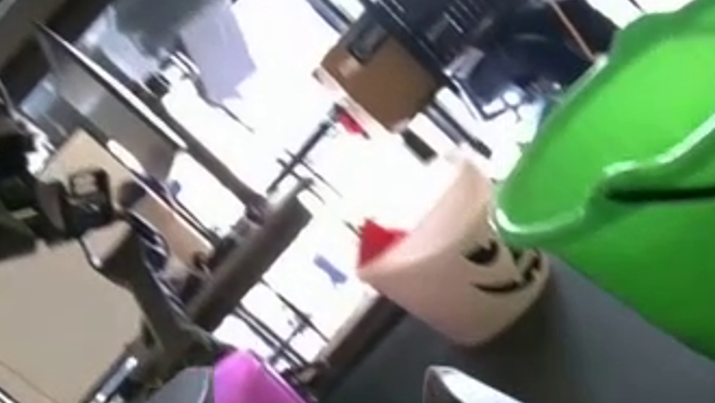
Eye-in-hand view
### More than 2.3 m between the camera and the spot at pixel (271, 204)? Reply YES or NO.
NO

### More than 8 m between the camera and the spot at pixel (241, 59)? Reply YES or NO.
NO

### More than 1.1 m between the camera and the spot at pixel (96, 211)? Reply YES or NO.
NO

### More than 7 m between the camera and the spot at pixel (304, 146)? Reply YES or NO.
NO

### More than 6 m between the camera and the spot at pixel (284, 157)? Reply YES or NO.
NO

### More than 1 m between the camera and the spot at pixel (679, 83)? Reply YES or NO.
NO

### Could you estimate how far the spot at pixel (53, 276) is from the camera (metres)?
2.98 m

